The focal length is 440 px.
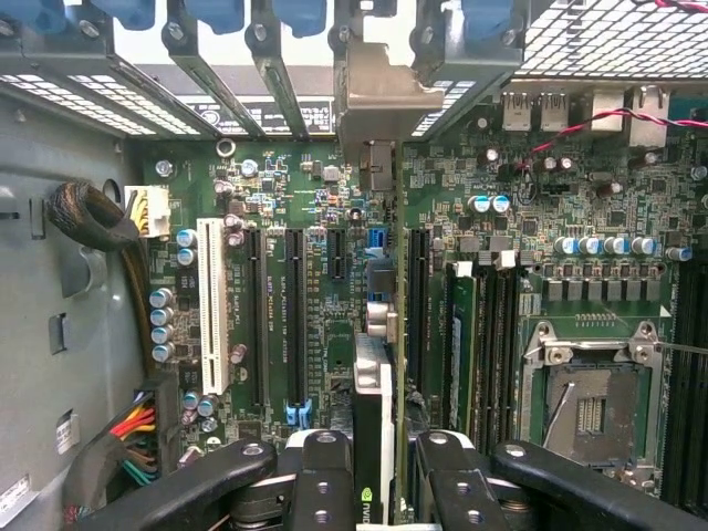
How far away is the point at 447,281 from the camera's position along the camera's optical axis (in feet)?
0.73

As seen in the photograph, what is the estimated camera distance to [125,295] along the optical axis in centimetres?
21.1

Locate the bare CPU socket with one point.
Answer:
[593, 405]

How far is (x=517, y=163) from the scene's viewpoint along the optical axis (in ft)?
0.71

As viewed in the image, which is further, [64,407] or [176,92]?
[64,407]

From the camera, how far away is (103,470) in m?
0.17

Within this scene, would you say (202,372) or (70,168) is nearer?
(70,168)

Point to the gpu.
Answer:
[375, 375]

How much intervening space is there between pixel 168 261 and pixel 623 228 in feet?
0.77

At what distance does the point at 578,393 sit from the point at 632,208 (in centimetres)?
10.1

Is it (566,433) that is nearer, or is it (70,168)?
(70,168)

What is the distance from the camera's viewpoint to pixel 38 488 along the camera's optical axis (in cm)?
15.2

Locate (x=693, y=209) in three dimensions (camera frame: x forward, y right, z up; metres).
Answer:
(0.224, 0.177, 0.032)

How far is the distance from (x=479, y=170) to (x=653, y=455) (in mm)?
184

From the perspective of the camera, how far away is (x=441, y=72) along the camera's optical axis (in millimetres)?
115

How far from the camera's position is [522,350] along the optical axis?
22.9 cm

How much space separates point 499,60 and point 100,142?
167 mm

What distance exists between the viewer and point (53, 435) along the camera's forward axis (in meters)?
0.16

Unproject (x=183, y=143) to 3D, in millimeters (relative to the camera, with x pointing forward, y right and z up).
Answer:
(213, -84, 63)
